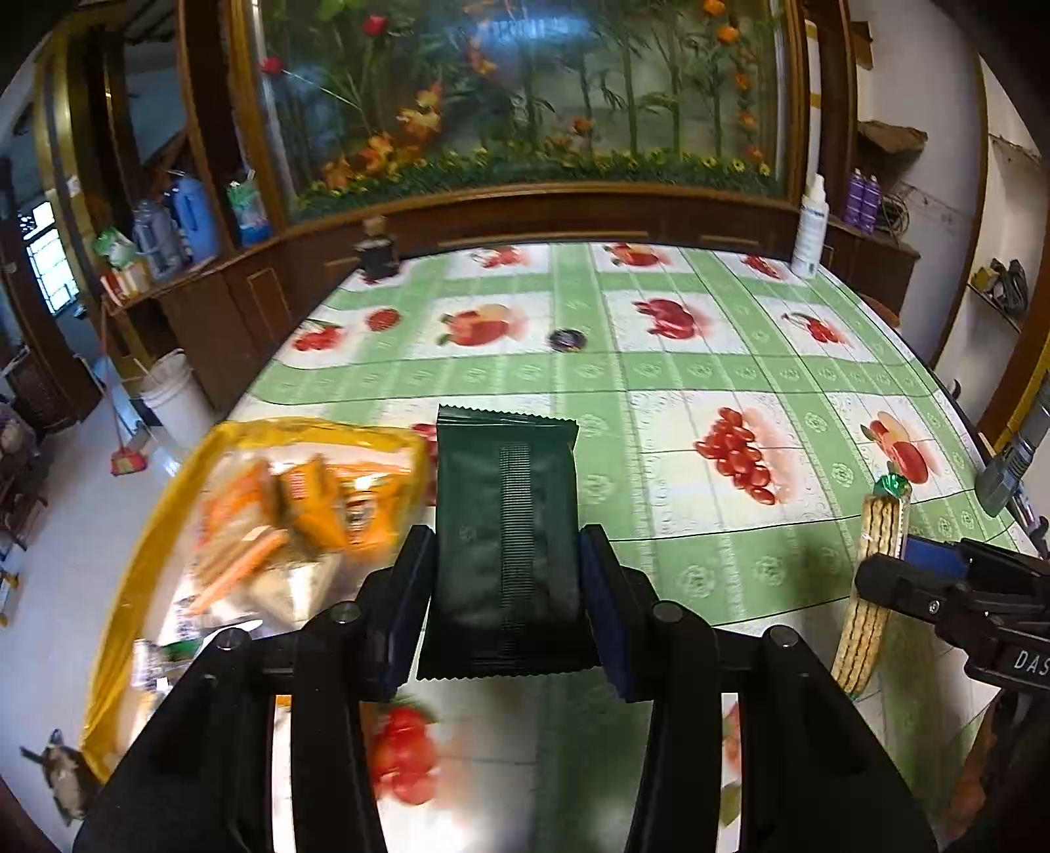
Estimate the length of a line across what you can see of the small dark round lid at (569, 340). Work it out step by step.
Actual size ≈ 3.9 cm
Edges: (546, 340), (587, 340)
Size in pixels = 587 - 546 = 41 px
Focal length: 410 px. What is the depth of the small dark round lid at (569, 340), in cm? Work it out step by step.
Depth = focal length · actual size / size in pixels = 410 · 3.9 / 41 = 39.0 cm
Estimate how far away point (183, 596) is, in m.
0.203
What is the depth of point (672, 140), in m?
0.969
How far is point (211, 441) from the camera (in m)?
0.258
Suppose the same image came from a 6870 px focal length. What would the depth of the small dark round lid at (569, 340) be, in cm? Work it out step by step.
Depth = focal length · actual size / size in pixels = 6870 · 3.9 / 41 = 653.5 cm
